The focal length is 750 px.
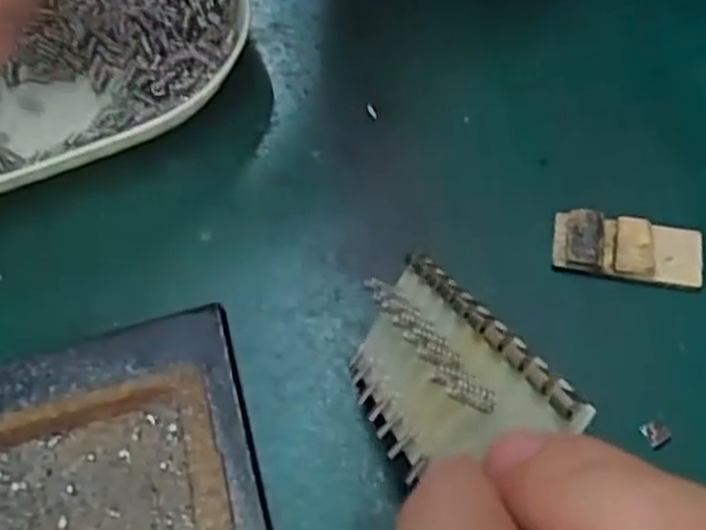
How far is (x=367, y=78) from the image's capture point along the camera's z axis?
0.817ft

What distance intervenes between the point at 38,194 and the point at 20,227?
0.011 meters

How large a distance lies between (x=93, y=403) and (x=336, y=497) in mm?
66

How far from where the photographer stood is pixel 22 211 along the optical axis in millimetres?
229

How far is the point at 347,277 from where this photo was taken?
0.216m

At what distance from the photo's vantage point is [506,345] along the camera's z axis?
0.134 meters

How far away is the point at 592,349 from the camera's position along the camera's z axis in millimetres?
203

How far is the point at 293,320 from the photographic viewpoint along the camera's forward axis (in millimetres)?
211

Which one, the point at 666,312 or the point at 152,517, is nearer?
the point at 152,517

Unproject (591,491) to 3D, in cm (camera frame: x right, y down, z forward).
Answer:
(2.9, 2.8, 9.3)

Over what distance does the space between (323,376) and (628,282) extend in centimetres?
8.8

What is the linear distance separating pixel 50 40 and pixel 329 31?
0.319 ft

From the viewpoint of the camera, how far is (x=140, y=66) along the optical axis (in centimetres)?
25.0

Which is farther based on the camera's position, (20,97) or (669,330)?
(20,97)

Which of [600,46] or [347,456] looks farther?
[600,46]

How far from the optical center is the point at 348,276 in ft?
0.709

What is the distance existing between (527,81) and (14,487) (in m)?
0.190

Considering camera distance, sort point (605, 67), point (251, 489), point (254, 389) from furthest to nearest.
point (605, 67) > point (254, 389) > point (251, 489)

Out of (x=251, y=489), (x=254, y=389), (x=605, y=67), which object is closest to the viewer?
(x=251, y=489)

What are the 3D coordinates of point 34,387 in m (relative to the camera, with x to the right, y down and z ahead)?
(-0.082, 0.032, 0.194)

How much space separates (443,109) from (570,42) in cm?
4.6

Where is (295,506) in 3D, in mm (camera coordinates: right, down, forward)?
(-14, 59, 185)

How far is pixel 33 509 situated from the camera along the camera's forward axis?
0.188m
